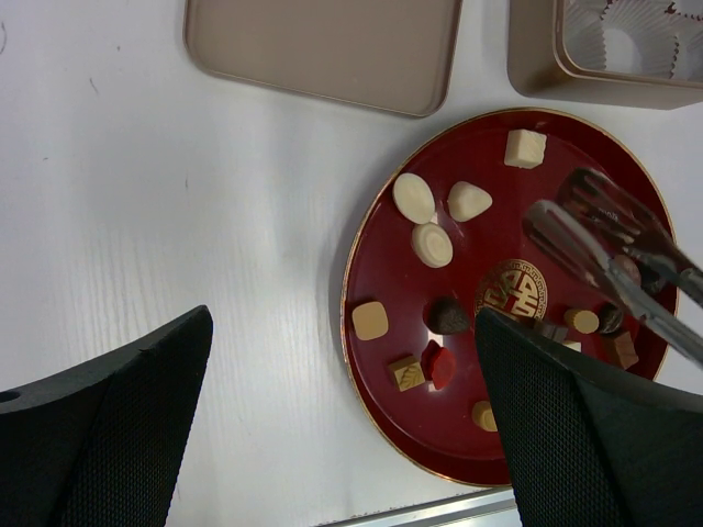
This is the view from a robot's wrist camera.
(1) what is distance of the tin at (527, 66) to the camera
Options: 100.8 cm | 31.6 cm | 56.4 cm | 180.1 cm
Solution: 31.6 cm
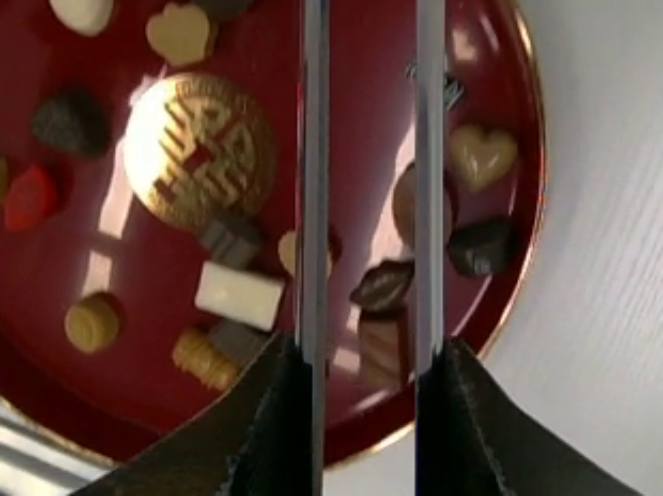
(2) what is distance of pixel (225, 482) to the camera
Options: 8.2 cm | 3.9 cm
Solution: 8.2 cm
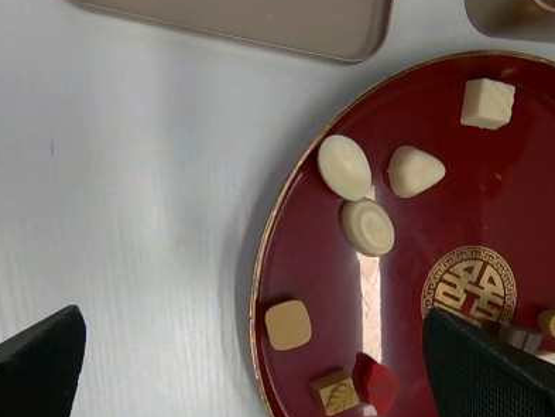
(3) what is distance of the plate at (478, 181) to the camera
Options: 64.8 cm | 35.5 cm
Solution: 35.5 cm
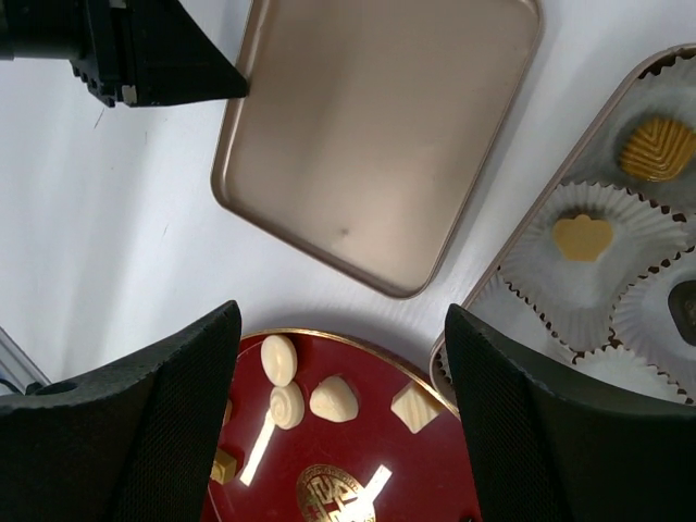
(4) what is distance of the lid at (381, 132) to the camera
Options: 15.2 cm | 26.5 cm
Solution: 26.5 cm
